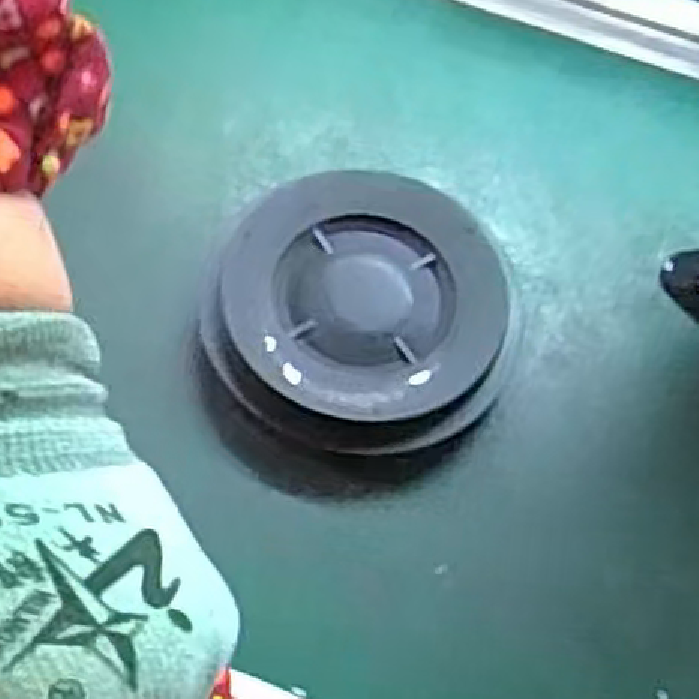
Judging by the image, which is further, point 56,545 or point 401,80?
point 401,80

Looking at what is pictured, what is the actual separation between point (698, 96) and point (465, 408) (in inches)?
8.10

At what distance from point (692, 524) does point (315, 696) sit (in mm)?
158

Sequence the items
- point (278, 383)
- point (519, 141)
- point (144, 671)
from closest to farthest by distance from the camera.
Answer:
point (144, 671), point (278, 383), point (519, 141)

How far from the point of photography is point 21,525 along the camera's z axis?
200mm

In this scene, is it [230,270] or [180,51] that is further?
[180,51]

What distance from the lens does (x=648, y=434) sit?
1.466 feet

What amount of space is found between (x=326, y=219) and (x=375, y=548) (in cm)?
13.0

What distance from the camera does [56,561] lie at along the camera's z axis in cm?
19.8

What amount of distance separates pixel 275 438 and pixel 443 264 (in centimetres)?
9.6

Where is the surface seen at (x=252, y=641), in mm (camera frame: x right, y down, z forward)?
(-34, 103, 391)

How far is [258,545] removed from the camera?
0.407 meters

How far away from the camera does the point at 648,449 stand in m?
0.444

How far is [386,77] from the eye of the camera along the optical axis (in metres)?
0.520

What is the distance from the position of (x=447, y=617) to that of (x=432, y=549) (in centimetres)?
2.5

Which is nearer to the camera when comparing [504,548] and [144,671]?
[144,671]

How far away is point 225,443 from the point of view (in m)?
0.419

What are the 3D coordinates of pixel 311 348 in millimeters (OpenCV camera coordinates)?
(-15, 0, 421)

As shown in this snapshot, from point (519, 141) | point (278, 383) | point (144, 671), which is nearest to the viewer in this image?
point (144, 671)

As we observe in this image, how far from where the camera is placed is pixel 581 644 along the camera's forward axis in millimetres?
404

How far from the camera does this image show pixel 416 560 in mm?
410

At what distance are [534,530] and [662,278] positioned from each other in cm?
12.7

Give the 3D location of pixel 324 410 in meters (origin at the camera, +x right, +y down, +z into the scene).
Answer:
(-0.009, 0.022, 0.409)
